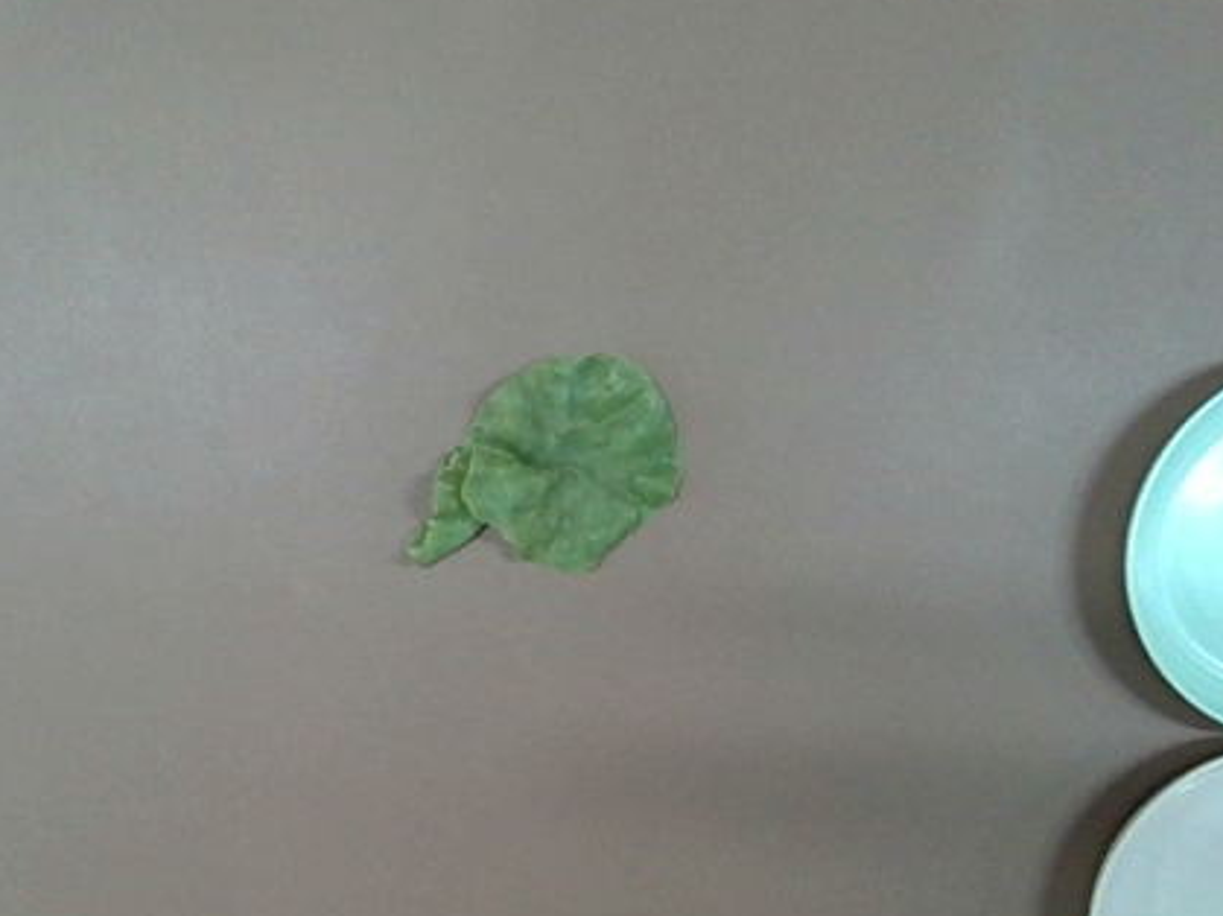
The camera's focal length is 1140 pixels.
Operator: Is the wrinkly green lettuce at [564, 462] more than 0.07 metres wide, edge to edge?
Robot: yes
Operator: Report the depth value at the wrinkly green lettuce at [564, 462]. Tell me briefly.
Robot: Estimated at 0.584 metres.
